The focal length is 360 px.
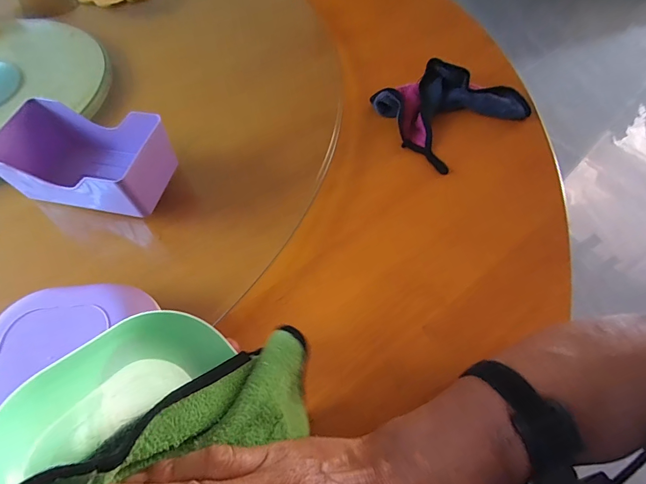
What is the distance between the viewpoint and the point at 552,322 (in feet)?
1.096

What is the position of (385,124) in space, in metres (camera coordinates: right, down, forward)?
(0.081, -0.152, 0.464)

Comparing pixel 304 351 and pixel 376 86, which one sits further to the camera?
pixel 376 86

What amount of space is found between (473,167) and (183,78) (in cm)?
39.6

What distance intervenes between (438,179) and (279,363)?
0.294 metres

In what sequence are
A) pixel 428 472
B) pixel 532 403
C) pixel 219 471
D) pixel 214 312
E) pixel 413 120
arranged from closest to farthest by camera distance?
pixel 219 471, pixel 428 472, pixel 532 403, pixel 214 312, pixel 413 120

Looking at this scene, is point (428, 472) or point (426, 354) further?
point (426, 354)

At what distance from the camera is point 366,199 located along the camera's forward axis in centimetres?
41.6

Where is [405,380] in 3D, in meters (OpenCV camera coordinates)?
(0.073, 0.123, 0.316)

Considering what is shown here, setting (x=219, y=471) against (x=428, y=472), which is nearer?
(x=219, y=471)

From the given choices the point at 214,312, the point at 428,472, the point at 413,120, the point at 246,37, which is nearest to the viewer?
the point at 428,472

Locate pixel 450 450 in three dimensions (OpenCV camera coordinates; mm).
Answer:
(72, 118, 202)

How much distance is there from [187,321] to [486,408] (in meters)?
0.193

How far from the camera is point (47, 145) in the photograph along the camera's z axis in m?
0.372

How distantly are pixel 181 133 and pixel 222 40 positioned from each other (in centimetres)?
16.0

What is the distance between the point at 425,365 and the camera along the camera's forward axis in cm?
31.7

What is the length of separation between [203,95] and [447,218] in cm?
35.2

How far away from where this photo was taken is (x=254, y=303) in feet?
1.154

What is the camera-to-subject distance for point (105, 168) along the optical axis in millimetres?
381

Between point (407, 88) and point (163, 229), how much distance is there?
1.150 ft

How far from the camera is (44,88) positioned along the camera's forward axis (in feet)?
1.562

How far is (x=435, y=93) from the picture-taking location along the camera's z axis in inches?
18.42

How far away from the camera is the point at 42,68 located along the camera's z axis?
1.642ft
